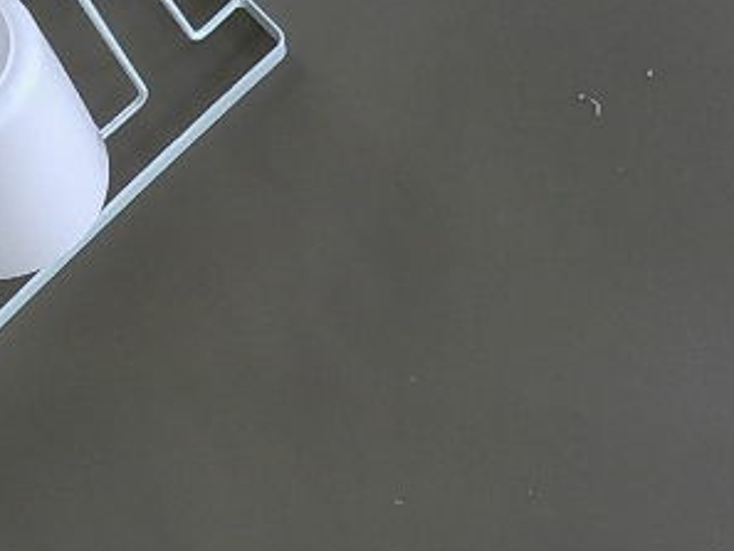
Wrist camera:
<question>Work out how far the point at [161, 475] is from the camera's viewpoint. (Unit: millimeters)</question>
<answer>The point at [161, 475] lies at roughly 444 mm from the camera.</answer>
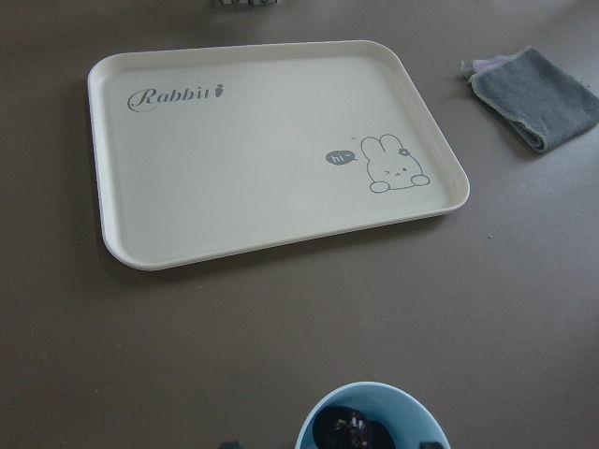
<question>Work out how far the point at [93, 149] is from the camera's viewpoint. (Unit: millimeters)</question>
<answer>The point at [93, 149] lies at roughly 355 mm from the camera.</answer>
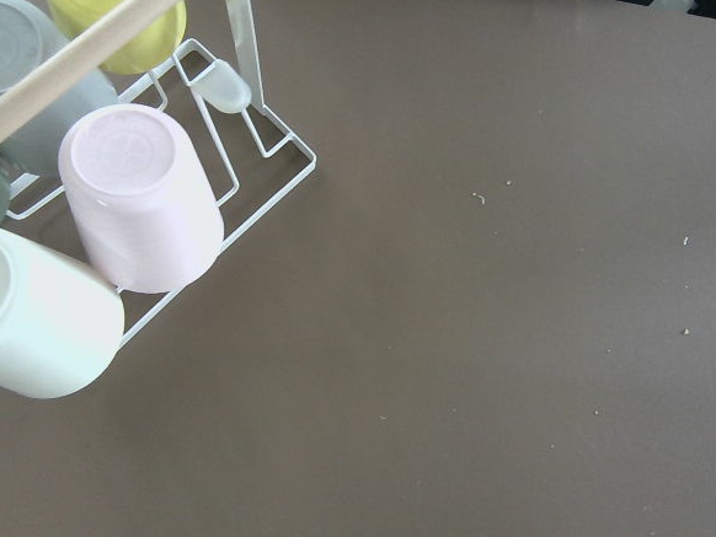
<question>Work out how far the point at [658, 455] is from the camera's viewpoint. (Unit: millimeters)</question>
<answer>The point at [658, 455] lies at roughly 416 mm from the camera.</answer>
